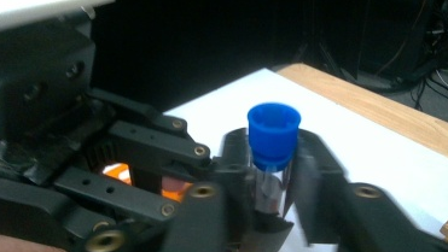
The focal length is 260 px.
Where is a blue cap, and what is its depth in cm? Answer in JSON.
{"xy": [273, 117], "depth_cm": 7.1}
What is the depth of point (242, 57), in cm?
130.0
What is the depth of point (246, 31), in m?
1.27
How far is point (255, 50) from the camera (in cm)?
136.7
